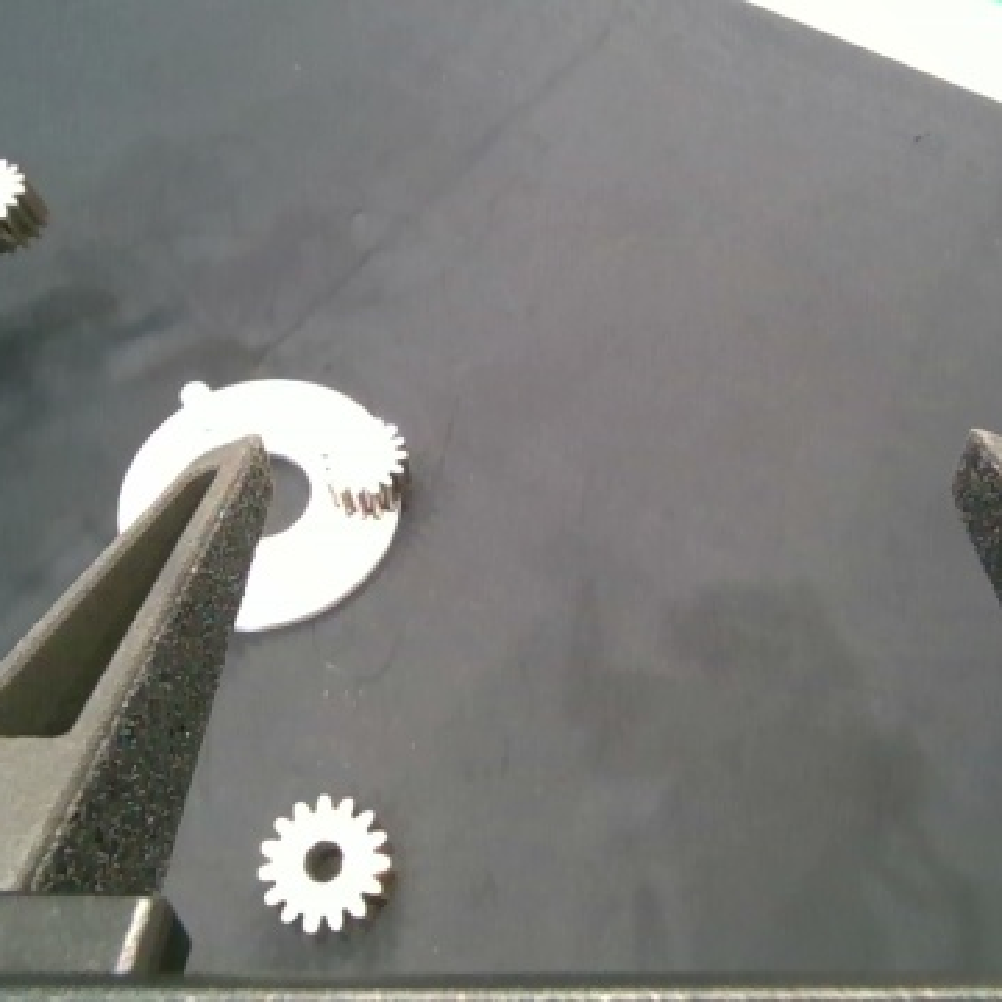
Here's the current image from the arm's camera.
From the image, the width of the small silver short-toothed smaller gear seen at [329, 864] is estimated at 5.0 cm.
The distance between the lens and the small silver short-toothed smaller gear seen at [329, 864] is 36.8 cm.
